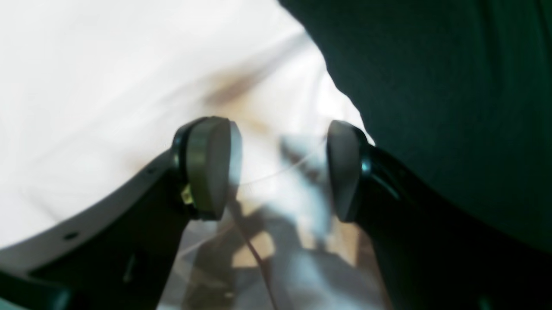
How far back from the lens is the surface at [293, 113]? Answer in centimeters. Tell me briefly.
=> The range from the camera to the surface at [293, 113] is 13.9 cm.
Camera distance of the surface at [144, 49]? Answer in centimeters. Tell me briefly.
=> The camera sees the surface at [144, 49] at a depth of 14.4 cm.
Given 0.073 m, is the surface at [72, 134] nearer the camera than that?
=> no
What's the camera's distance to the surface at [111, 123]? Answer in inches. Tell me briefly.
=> In this image, the depth of the surface at [111, 123] is roughly 5.7 in.
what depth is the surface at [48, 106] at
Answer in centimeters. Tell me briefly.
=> The surface at [48, 106] is at a depth of 14.2 cm.
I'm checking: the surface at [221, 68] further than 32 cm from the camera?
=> no
